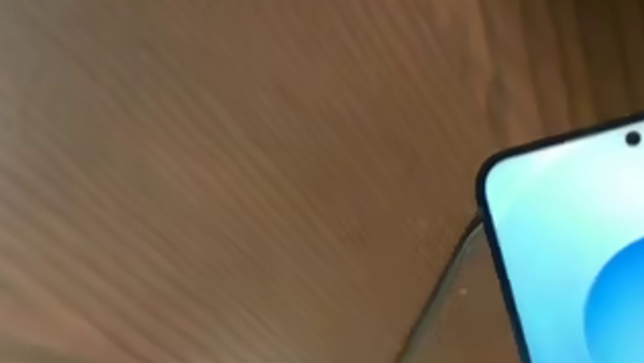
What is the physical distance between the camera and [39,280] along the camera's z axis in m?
0.240

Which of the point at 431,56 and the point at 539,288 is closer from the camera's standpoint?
the point at 539,288

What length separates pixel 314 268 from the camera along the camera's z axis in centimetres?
28.2

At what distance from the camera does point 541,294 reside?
0.153m

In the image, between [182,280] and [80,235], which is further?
[182,280]

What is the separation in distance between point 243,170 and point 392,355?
0.151 meters

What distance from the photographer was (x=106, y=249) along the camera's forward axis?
0.793 feet

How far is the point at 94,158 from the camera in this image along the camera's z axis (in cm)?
21.8

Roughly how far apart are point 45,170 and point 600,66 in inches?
8.38

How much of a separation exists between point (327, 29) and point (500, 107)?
8.4 cm

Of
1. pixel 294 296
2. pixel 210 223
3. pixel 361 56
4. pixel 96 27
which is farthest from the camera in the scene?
pixel 294 296

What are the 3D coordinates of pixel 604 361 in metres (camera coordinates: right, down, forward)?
(0.065, 0.042, 0.150)

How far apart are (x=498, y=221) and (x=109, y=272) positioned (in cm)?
15.4

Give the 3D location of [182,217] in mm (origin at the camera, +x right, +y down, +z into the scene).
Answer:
(-51, 13, 244)

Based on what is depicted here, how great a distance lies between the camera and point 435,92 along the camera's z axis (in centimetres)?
24.7

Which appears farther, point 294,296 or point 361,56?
point 294,296

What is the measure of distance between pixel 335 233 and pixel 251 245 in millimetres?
35

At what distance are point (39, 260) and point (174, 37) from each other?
95 mm

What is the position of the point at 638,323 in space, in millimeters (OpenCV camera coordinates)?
(72, 32, 147)

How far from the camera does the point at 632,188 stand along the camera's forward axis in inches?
5.73

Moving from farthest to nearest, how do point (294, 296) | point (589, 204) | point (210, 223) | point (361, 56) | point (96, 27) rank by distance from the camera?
point (294, 296)
point (210, 223)
point (361, 56)
point (96, 27)
point (589, 204)

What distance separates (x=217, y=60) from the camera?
0.211 meters

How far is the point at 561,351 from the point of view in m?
0.153
